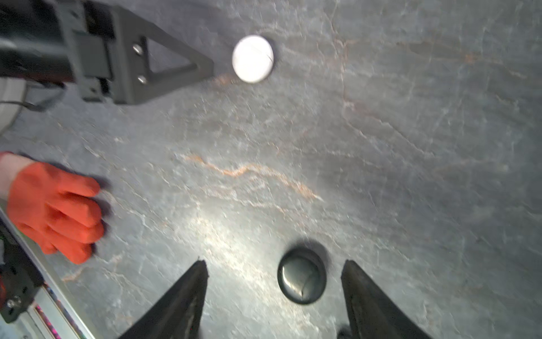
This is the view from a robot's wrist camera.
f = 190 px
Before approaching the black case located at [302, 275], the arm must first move 29 mm right and 87 mm down.
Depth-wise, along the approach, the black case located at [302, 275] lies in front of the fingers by 56 mm.
